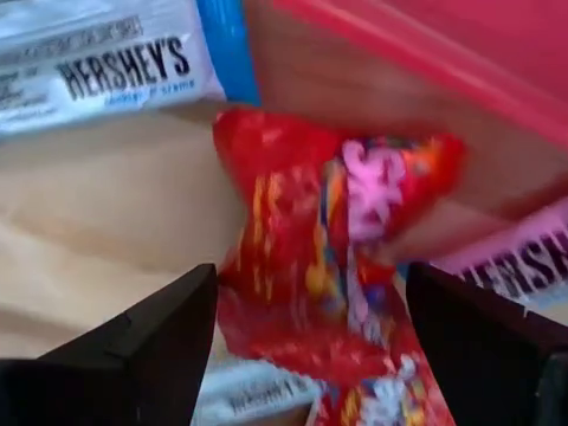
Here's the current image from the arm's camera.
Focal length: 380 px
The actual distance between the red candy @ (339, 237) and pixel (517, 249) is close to 6 cm.
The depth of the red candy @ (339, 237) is 9 cm.
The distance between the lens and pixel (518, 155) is 10 cm.
